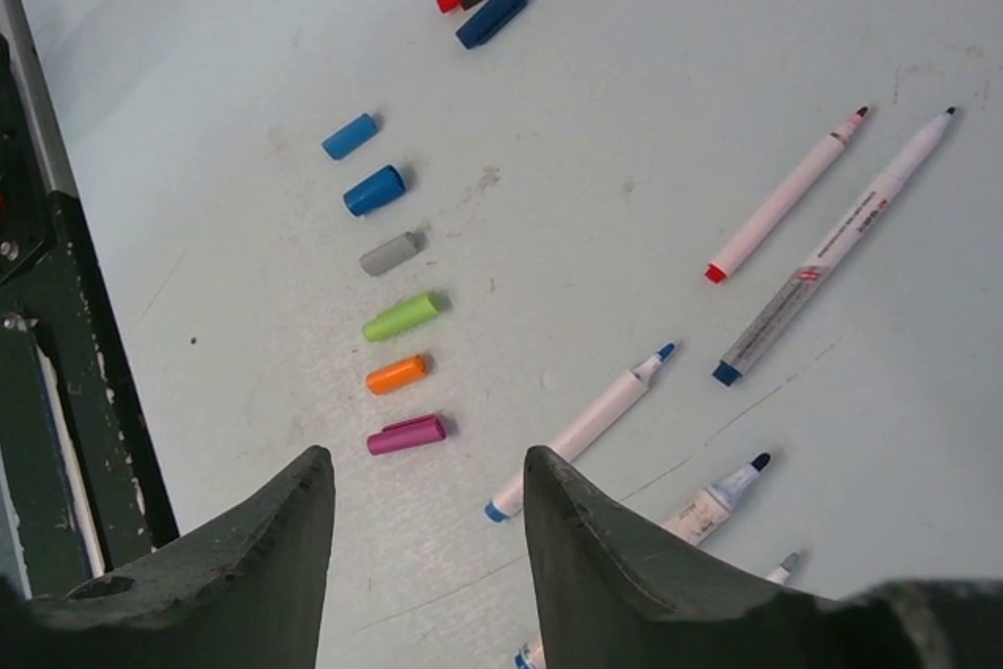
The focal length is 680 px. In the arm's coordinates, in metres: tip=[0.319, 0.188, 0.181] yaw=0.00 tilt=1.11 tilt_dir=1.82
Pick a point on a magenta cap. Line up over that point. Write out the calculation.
Magenta cap: pixel (417, 433)
Going straight down, the gripper lands at: (606, 477)
Gap right in the image ≈ -0.089 m
Gap up in the image ≈ 0.024 m
Image right, in the arm's axes = (cos(yaw), sin(yaw)) = (cos(0.00), sin(0.00)) = (1.000, 0.000)
Image up, in the arm's axes = (-sin(yaw), cos(yaw)) = (0.000, 1.000)
Move = gap right · image right + gap up · image up = -0.089 · (1.000, 0.000) + 0.024 · (0.000, 1.000) = (-0.089, 0.024) m
Goal = tip + move = (0.319, 0.188) + (-0.089, 0.024) = (0.230, 0.212) m
Length of the move = √((-0.089)² + 0.024²) = 0.092 m
Already lined up (within 0.02 m)? 0.092 ≥ 0.02, so no
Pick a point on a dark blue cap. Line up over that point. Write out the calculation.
Dark blue cap: pixel (380, 188)
Going straight down, the gripper lands at: (606, 477)
Gap right in the image ≈ -0.106 m
Gap up in the image ≈ 0.153 m
Image right, in the arm's axes = (cos(yaw), sin(yaw)) = (cos(0.00), sin(0.00)) = (1.000, 0.000)
Image up, in the arm's axes = (-sin(yaw), cos(yaw)) = (0.000, 1.000)
Move = gap right · image right + gap up · image up = -0.106 · (1.000, 0.000) + 0.153 · (0.000, 1.000) = (-0.106, 0.153) m
Goal = tip + move = (0.319, 0.188) + (-0.106, 0.153) = (0.213, 0.341) m
Length of the move = √((-0.106)² + 0.153²) = 0.186 m
Already lined up (within 0.02 m)? 0.186 ≥ 0.02, so no
